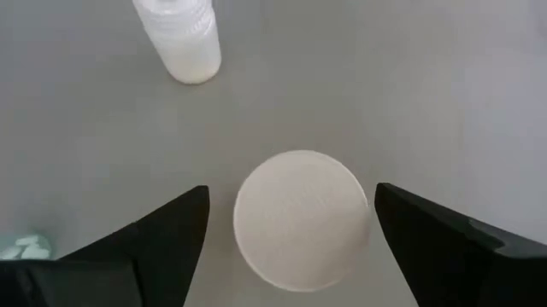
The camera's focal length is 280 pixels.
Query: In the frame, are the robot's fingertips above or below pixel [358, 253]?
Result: Above.
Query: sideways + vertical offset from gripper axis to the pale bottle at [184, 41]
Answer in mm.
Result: 51 millimetres left / 58 millimetres up.
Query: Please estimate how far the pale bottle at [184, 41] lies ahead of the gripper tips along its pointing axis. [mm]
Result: 41 millimetres.
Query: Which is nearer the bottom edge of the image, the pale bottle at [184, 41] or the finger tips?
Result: The finger tips.
